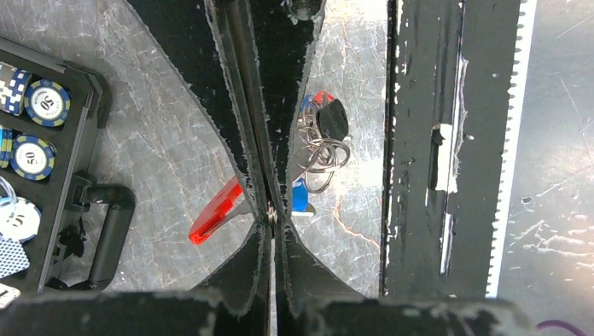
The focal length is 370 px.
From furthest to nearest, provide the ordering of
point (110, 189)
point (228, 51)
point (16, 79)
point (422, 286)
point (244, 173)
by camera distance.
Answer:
point (422, 286) > point (110, 189) > point (16, 79) > point (244, 173) > point (228, 51)

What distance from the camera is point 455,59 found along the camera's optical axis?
0.363 meters

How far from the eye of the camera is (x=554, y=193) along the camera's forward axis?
0.398 m

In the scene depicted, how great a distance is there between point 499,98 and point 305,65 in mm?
349

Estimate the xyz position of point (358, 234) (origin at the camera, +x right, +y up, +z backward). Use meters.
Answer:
(0.066, -0.072, -0.404)

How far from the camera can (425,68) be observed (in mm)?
364

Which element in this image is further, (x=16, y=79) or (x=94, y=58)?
(x=94, y=58)

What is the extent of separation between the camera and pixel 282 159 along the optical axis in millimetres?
107

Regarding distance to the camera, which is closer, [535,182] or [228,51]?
[228,51]

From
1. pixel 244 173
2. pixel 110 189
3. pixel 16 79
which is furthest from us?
pixel 110 189

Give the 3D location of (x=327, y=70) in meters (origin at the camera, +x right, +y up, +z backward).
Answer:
(0.029, 0.095, -0.361)

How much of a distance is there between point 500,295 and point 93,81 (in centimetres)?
47.8

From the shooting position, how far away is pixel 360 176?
388 mm

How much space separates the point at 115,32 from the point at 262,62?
32.5cm

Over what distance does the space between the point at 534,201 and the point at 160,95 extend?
0.403 meters

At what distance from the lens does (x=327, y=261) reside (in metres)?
0.411

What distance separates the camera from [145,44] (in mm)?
348

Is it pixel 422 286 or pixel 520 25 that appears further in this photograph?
pixel 422 286

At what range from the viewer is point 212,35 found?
0.261ft

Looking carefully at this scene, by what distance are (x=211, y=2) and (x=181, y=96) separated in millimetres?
306

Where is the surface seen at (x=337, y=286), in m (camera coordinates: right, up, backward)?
(0.008, -0.025, -0.078)

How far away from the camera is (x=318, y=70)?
1.185 feet

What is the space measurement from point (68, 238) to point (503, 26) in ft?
1.506
